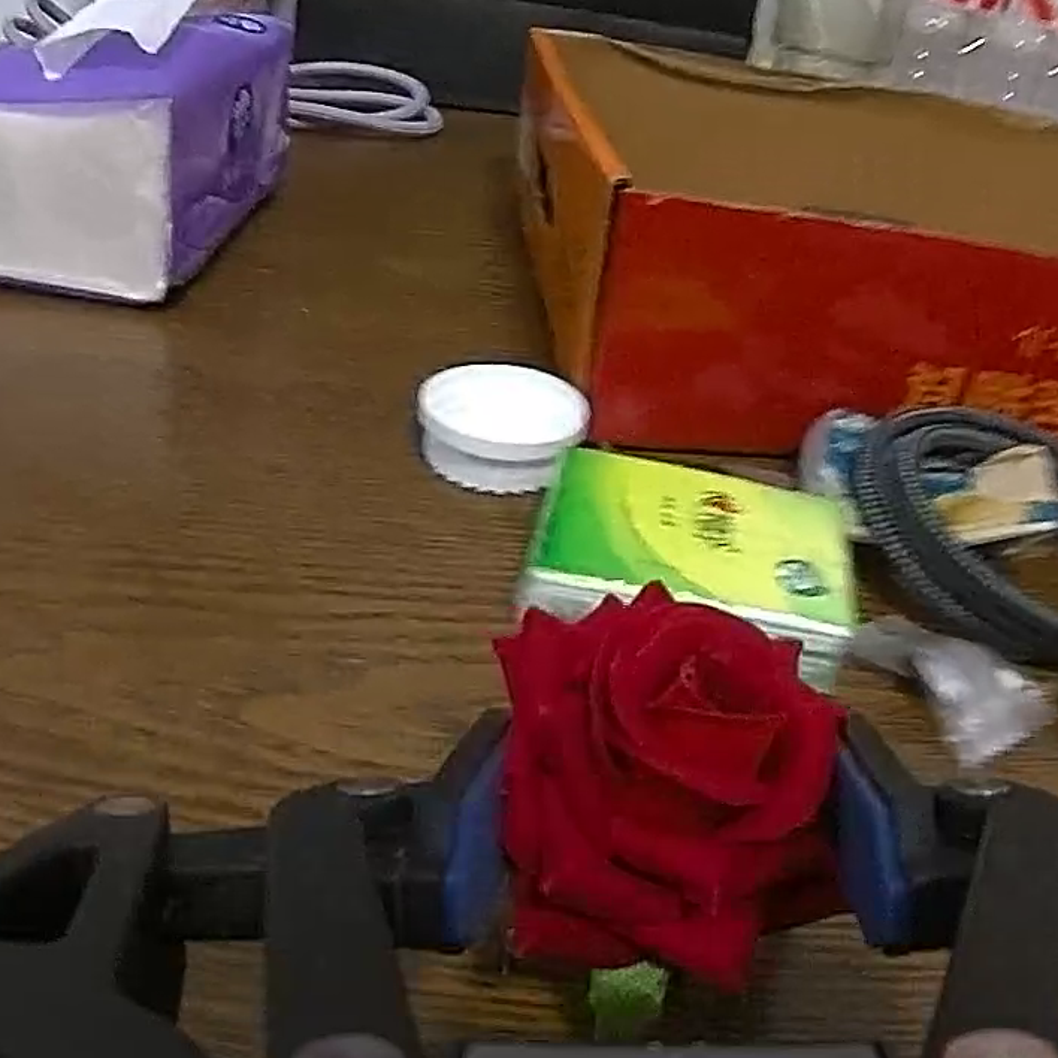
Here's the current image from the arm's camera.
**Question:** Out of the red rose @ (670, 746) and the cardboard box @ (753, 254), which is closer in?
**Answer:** the red rose

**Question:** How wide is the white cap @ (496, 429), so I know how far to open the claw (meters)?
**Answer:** 0.040 meters

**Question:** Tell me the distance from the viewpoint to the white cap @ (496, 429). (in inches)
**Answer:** 10.3 inches

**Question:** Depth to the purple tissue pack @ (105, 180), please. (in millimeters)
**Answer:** 294 millimeters

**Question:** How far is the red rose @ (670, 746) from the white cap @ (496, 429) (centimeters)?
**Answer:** 14.2 centimeters

